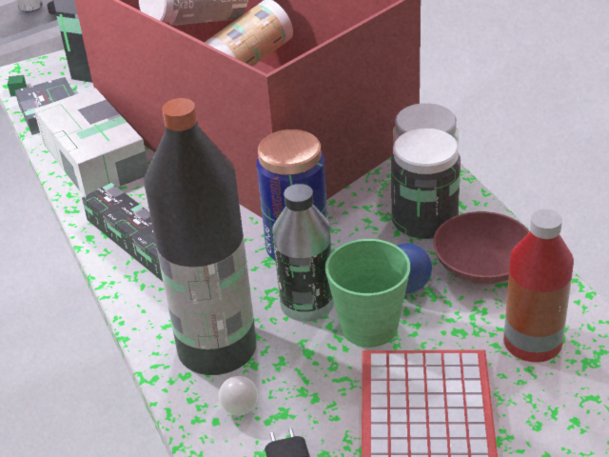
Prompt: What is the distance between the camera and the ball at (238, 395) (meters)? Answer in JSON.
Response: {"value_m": 1.1}

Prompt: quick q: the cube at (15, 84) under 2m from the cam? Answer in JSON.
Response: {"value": true}

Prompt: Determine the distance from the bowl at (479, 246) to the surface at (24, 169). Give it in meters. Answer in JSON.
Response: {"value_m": 1.6}

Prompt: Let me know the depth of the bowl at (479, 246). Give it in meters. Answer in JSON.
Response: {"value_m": 1.3}

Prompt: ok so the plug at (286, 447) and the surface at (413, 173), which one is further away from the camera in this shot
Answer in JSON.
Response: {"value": "surface at (413, 173)"}

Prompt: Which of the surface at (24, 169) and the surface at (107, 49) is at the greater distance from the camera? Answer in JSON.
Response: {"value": "surface at (24, 169)"}

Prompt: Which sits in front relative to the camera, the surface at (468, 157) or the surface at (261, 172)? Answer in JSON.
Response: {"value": "surface at (261, 172)"}

